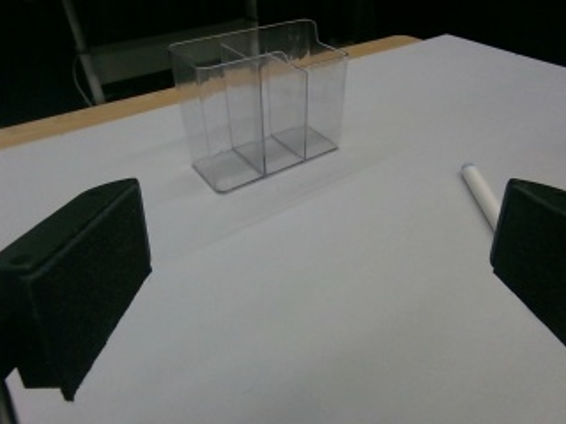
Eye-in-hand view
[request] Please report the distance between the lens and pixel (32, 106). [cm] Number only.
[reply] 160.1
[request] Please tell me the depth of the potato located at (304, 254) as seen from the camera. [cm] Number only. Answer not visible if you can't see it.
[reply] not visible
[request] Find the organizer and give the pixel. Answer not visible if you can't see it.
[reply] (262, 99)
